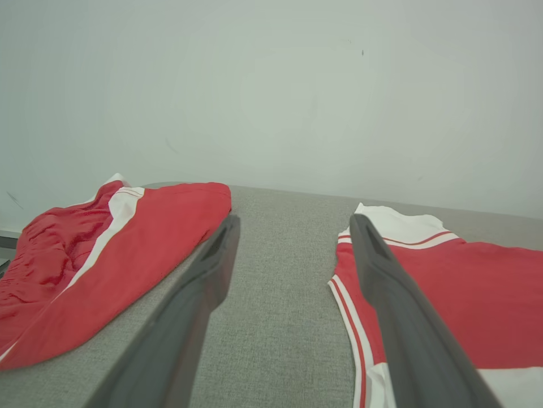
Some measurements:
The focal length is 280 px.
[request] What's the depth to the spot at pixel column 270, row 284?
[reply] approx. 26.8 centimeters
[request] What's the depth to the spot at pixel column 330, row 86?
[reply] approx. 55.7 centimeters
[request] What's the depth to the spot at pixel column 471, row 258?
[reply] approx. 30.0 centimeters
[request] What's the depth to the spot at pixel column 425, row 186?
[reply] approx. 61.3 centimeters
